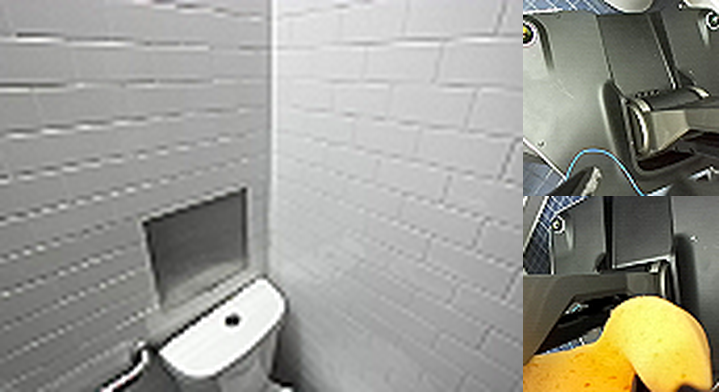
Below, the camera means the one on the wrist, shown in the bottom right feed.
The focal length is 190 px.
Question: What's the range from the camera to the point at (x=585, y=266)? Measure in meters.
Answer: It's about 0.575 m away.

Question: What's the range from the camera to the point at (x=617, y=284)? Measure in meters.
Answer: It's about 0.271 m away.

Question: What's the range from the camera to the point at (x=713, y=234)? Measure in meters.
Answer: It's about 0.389 m away.

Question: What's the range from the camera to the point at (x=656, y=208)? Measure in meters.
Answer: It's about 0.492 m away.

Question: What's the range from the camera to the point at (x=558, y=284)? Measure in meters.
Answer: It's about 0.190 m away.

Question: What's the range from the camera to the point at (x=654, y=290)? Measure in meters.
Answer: It's about 0.350 m away.

